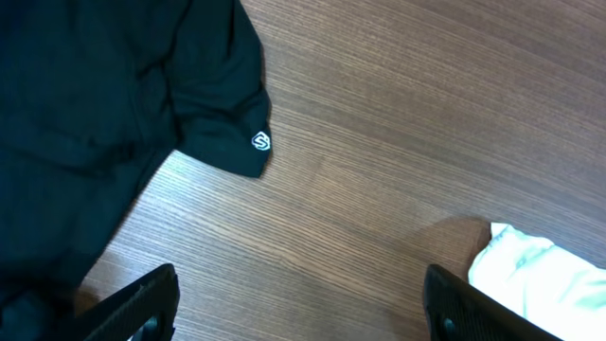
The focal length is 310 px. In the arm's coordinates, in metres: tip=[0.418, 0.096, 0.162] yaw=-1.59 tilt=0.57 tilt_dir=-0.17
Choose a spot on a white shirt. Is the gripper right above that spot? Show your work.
White shirt: pixel (540, 275)
Spot straight below the gripper: (283, 231)
Offset right in the image ≈ 0.244 m
Offset up in the image ≈ -0.041 m
Image right, in the arm's axes = (cos(yaw), sin(yaw)) = (cos(-1.59), sin(-1.59)) = (-0.019, -1.000)
Image up, in the arm's axes = (-sin(yaw), cos(yaw)) = (1.000, -0.019)
Move = offset right × image right + offset up × image up = 0.244 × (-0.019, -1.000) + (-0.041) × (1.000, -0.019) = (-0.046, -0.243) m
New position = tip + move = (0.418, 0.096) + (-0.046, -0.243) = (0.372, -0.147) m
Length of the move = √((-0.046)² + (-0.243)²) = 0.247 m
Lined up (within 0.02 m)? 0.247 ≥ 0.02, so no
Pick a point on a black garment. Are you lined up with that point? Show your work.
Black garment: pixel (95, 95)
Spot straight below the gripper: (283, 231)
Offset right in the image ≈ -0.150 m
Offset up in the image ≈ 0.107 m
Image right, in the arm's axes = (cos(yaw), sin(yaw)) = (cos(-1.59), sin(-1.59)) = (-0.019, -1.000)
Image up, in the arm's axes = (-sin(yaw), cos(yaw)) = (1.000, -0.019)
Move = offset right × image right + offset up × image up = -0.150 × (-0.019, -1.000) + 0.107 × (1.000, -0.019) = (0.110, 0.148) m
New position = tip + move = (0.418, 0.096) + (0.110, 0.148) = (0.528, 0.244) m
Length of the move = √(0.110² + 0.148²) = 0.184 m
Lined up (within 0.02 m)? 0.184 ≥ 0.02, so no
